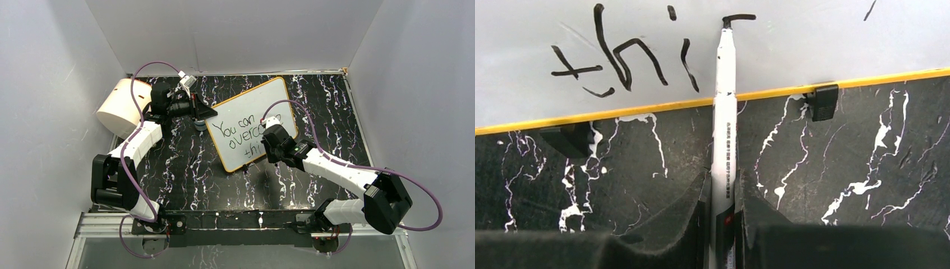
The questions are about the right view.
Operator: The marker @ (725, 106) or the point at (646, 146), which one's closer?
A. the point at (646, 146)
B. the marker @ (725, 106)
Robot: B.
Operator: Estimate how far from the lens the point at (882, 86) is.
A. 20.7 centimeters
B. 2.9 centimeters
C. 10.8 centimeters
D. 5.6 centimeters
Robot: A.
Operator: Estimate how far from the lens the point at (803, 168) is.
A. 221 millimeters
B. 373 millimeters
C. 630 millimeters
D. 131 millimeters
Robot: A.
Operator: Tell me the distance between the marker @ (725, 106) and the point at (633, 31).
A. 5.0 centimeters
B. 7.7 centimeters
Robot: A.
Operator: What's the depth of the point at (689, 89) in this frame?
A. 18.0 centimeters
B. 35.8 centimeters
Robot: A.
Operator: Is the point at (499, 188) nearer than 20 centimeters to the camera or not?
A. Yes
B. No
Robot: B.
